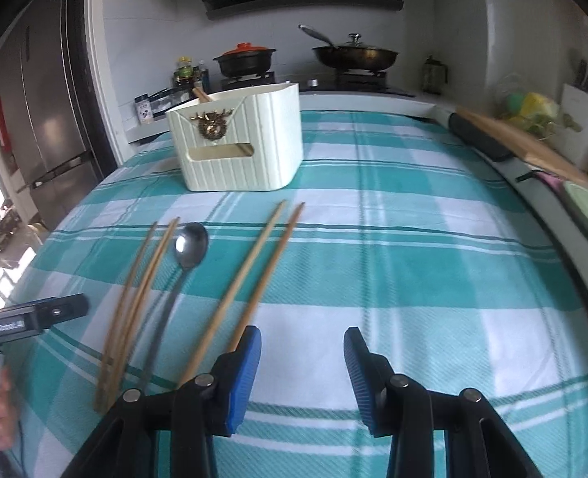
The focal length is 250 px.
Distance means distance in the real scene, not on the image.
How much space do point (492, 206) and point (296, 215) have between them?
0.884ft

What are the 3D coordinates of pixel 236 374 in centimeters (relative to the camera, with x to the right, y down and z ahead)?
(-2.0, 4.7, 7.7)

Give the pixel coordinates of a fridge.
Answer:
[48, 118]

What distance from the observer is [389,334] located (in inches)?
6.09

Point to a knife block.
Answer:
[580,118]

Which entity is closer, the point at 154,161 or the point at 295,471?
the point at 295,471

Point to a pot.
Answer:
(247,61)

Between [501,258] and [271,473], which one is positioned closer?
[271,473]

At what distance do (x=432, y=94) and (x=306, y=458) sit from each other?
124.3cm

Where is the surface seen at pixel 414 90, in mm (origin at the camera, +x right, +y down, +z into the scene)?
(512, -664, 868)

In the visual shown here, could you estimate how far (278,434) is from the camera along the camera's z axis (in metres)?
0.111

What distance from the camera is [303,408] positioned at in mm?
123

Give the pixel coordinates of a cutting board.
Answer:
[510,138]

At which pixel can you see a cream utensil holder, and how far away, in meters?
(240, 142), 0.281 meters

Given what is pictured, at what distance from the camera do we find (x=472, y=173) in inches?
13.32

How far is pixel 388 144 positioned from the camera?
0.435 metres

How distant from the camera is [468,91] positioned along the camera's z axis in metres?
0.660

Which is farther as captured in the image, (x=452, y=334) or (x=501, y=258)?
(x=501, y=258)

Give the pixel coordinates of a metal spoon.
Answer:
(189,245)

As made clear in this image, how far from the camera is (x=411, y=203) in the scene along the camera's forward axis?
27.5 centimetres

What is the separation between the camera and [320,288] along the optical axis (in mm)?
193

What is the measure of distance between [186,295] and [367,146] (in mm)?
386

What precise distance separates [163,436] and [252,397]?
0.229ft
